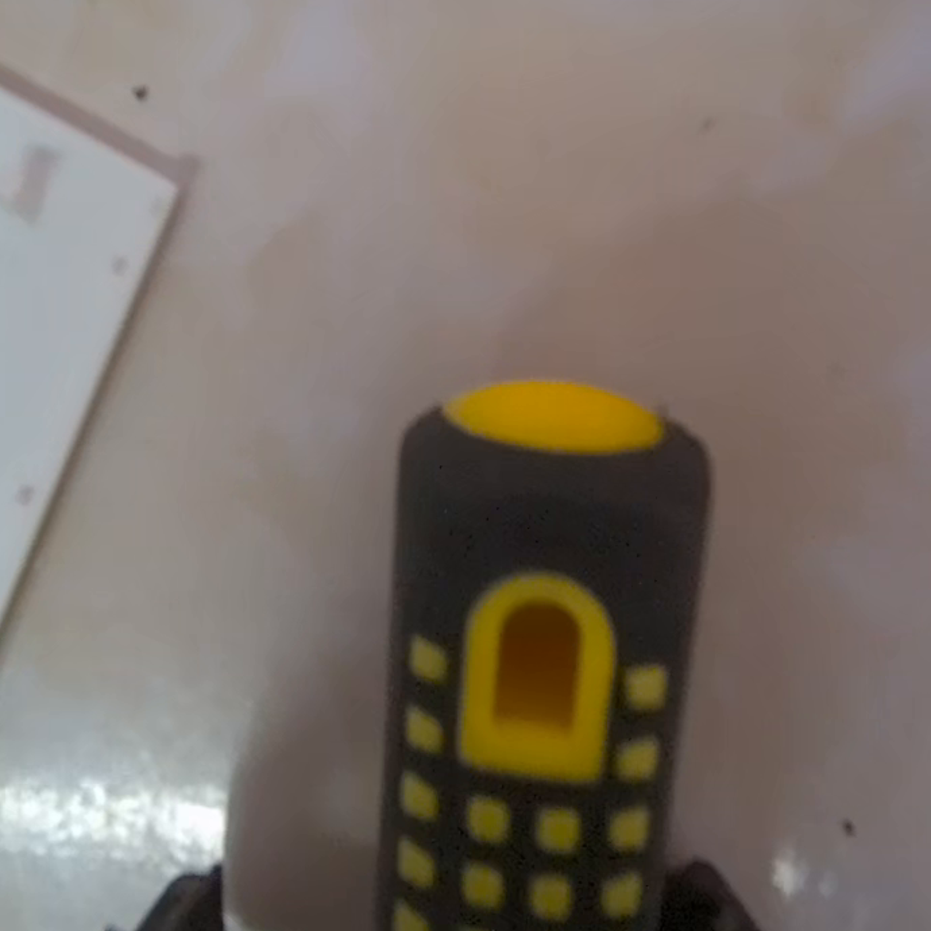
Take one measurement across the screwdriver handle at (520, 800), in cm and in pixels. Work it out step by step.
Real span: about 2.3 cm
Opposite edges: (381, 793), (668, 809)
Span in pixels = sqrt((668 - 381)^2 + (809 - 793)^2) = 287 px
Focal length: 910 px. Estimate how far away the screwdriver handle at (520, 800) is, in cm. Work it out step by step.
Distance = focal length * real span / span in pixels = 910 * 2.3 / 287 = 7.3 cm
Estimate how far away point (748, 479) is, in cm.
9.1
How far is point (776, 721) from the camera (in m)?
0.094
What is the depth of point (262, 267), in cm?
9.3
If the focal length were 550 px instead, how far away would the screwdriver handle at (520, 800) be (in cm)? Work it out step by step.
Distance = focal length * real span / span in pixels = 550 * 2.3 / 287 = 4.4 cm
